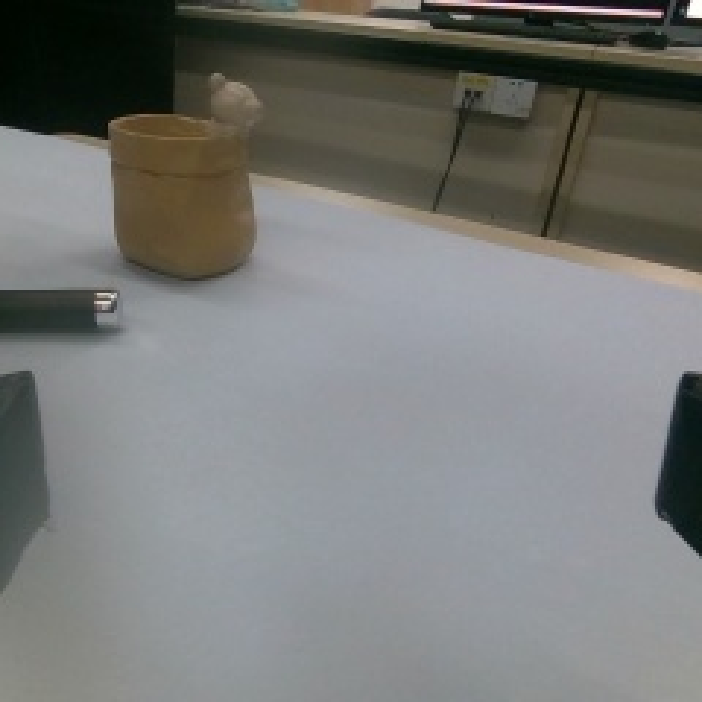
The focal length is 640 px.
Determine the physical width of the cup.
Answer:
76 millimetres
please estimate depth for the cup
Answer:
347 millimetres
